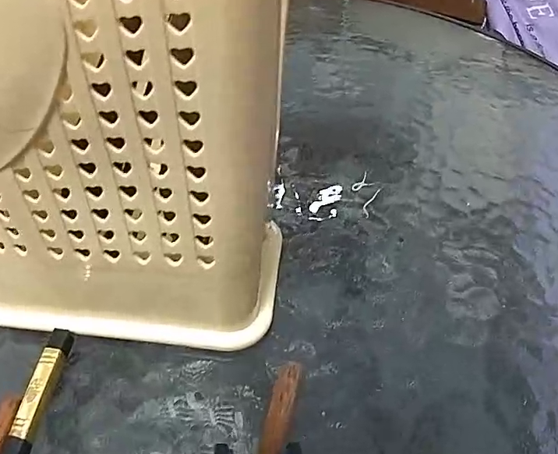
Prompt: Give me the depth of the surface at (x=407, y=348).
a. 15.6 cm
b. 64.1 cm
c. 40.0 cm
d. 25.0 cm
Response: a

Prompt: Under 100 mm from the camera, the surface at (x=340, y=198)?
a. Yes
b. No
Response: b

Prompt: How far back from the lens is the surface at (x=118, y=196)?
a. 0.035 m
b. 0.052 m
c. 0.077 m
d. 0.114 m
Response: d

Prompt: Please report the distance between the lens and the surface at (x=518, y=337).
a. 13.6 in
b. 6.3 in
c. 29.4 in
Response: b

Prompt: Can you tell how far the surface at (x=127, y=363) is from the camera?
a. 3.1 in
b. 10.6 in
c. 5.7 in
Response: c

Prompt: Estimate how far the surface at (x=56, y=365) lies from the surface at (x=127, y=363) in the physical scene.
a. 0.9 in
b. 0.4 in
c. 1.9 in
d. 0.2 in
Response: a

